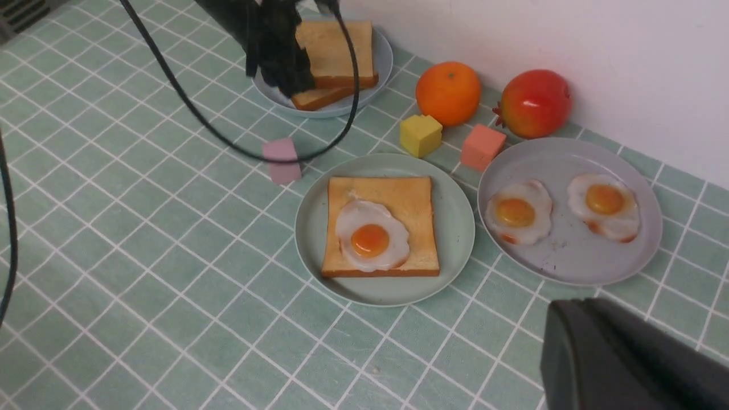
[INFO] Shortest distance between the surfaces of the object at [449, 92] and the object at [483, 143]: 2.3 cm
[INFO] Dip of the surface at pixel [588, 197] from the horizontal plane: 11°
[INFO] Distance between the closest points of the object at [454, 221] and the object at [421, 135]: 1.3 cm
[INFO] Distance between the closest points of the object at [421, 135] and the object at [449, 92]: 1.1 cm
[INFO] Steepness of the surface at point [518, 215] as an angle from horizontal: 2°
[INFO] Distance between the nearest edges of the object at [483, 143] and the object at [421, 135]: 2.8 cm
